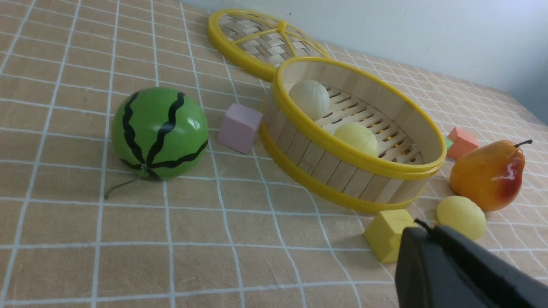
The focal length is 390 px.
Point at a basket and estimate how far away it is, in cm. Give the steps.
Location: (371, 184)
Endpoints: (269, 91), (426, 181)
Apparent size = √((426 − 269)² + (181 − 91)²) = 181 px
Physical size ≈ 19.4 cm
Distance = focal length × physical size ÷ apparent size = 390 × 19.4 ÷ 181 = 41.8 cm
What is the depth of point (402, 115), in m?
0.538
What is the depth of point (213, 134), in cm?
41.5
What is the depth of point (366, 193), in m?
0.395
